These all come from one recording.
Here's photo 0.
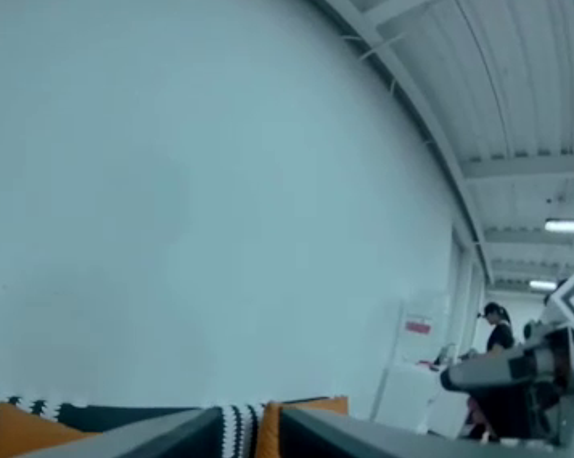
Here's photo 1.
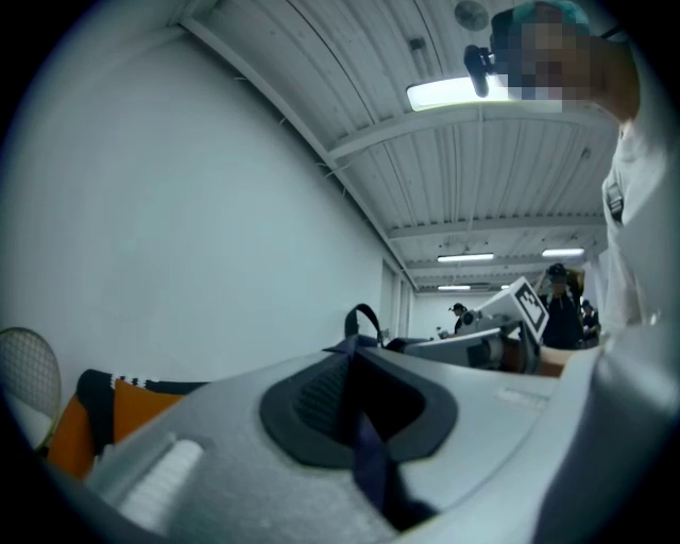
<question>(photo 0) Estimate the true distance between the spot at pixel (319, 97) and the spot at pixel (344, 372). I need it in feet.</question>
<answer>5</answer>
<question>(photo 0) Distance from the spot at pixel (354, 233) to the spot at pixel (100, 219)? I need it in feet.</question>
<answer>4</answer>
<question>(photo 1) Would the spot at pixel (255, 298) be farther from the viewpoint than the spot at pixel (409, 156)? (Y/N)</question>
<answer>N</answer>
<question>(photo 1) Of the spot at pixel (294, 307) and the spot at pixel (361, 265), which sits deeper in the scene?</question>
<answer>spot at pixel (361, 265)</answer>
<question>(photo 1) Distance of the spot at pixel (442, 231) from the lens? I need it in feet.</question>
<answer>9</answer>
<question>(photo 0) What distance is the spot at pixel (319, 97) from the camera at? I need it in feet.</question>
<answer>4</answer>
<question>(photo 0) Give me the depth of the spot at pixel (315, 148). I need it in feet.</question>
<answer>4</answer>
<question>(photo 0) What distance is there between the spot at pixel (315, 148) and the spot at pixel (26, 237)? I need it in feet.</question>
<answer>4</answer>
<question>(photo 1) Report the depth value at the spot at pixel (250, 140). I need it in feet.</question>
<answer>3</answer>
